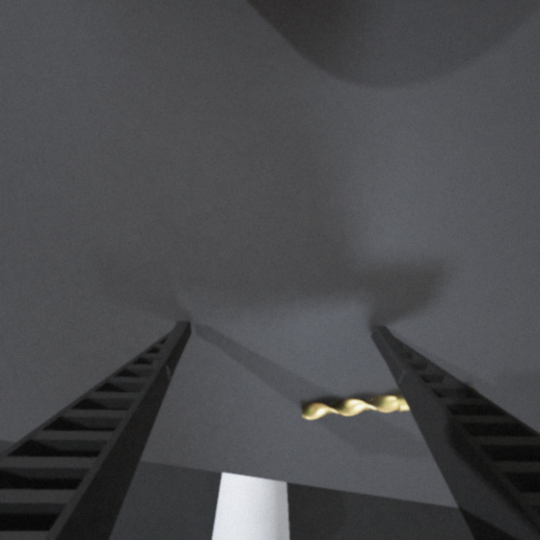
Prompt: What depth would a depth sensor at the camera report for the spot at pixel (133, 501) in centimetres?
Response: 27.2

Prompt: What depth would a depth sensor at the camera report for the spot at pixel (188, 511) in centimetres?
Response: 27.9

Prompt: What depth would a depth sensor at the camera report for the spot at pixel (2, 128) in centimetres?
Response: 7.6

